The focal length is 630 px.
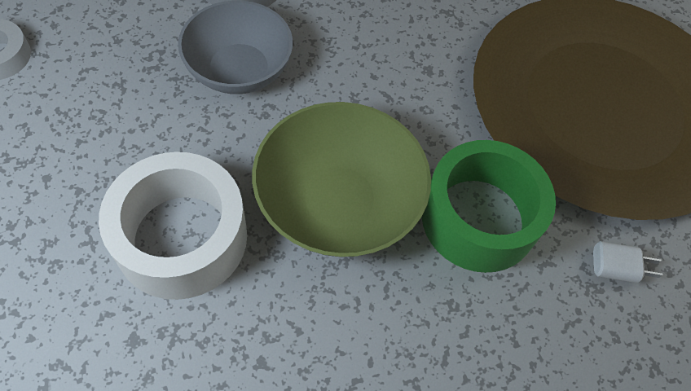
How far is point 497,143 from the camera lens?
0.527 meters

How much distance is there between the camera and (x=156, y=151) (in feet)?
1.829

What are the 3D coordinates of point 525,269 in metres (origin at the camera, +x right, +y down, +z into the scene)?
(0.151, 0.062, 0.526)

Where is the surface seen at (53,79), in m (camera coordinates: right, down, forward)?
(-0.274, -0.109, 0.588)

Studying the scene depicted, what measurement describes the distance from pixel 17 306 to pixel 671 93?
624 mm

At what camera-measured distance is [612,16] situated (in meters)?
0.659

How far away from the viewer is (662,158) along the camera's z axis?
1.920ft

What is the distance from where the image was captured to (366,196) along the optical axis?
1.788 feet

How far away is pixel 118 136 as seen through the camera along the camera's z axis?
56.3cm

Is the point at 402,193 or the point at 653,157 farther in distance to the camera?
the point at 653,157

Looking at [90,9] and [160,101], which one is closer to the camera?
[160,101]

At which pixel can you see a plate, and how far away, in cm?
(594,103), 61.2 cm

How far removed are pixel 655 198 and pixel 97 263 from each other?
47.9 centimetres

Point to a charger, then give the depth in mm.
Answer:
(621,262), 516 mm

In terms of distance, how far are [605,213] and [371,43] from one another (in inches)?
10.94

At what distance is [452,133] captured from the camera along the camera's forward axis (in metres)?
0.588

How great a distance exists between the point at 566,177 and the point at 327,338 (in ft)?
0.845

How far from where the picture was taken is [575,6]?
0.661 m

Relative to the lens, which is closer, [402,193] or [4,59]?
[402,193]
